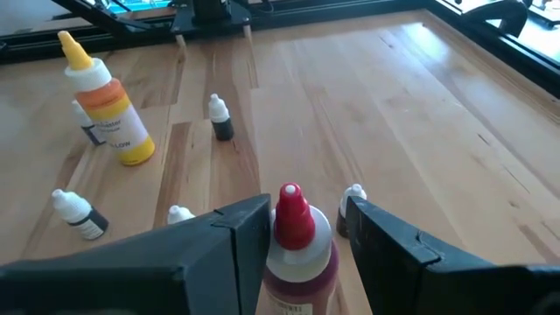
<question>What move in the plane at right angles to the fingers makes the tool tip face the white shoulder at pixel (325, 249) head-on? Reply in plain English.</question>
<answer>Translate 0.4 cm right and 1.1 cm down.</answer>
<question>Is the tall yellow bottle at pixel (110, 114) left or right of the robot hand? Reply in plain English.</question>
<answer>Pretty sure it's left.</answer>
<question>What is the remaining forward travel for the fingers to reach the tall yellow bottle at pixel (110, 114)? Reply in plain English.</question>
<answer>13.3 cm in the pointing direction.</answer>
